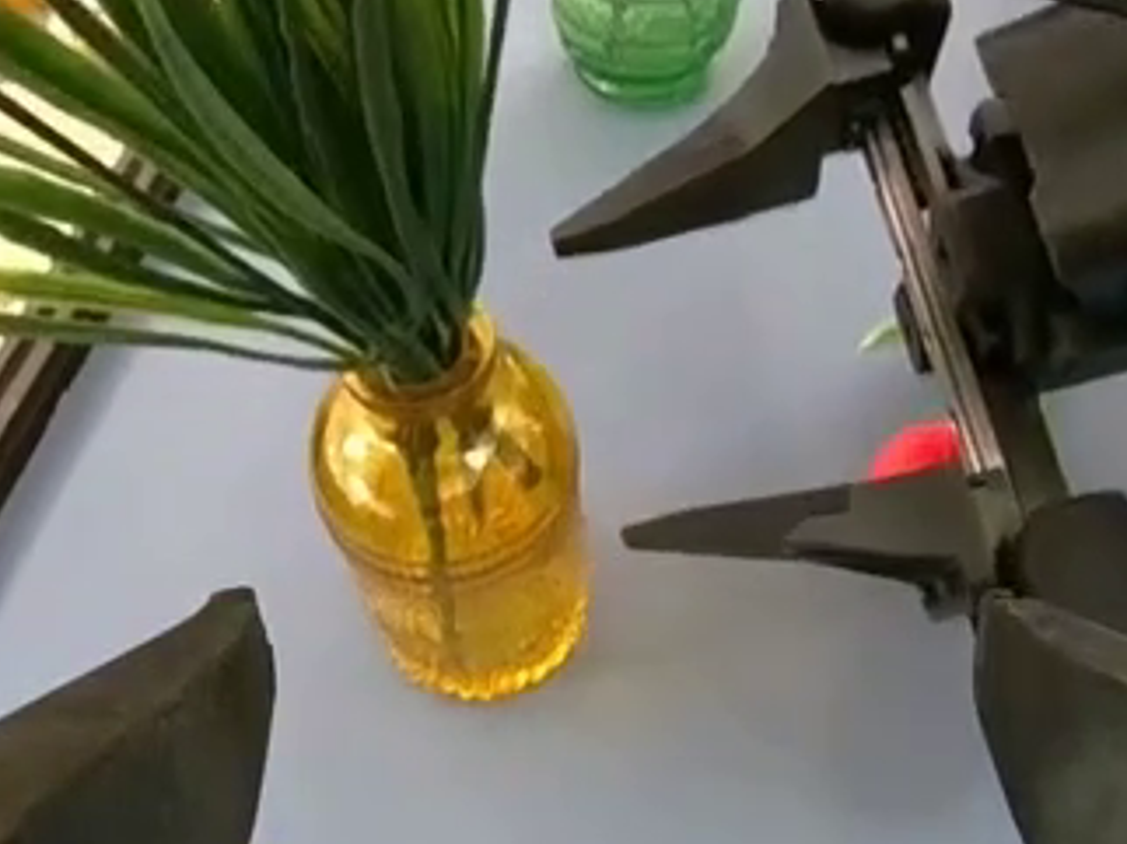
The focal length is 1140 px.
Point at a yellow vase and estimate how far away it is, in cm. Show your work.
Location: (442, 464)
Edges: (356, 568), (579, 467)
Apparent span = √((579 − 356)² + (568 − 467)²) = 245 px
Physical span ≈ 5.6 cm
Depth = focal length × physical span / apparent span = 1140 × 5.6 / 245 = 26.1 cm
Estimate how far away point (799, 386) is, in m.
0.37
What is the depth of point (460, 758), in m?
0.31
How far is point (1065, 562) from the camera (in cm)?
21.3
